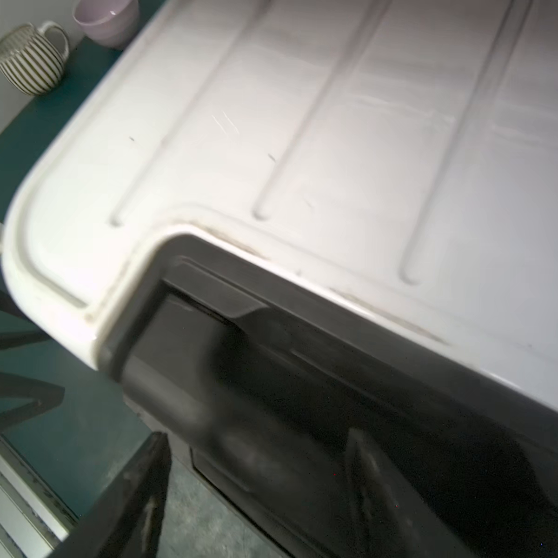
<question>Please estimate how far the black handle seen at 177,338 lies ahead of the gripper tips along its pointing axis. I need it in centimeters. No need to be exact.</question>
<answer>3 cm</answer>
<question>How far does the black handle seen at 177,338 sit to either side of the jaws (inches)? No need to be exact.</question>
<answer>left: 1 in</answer>
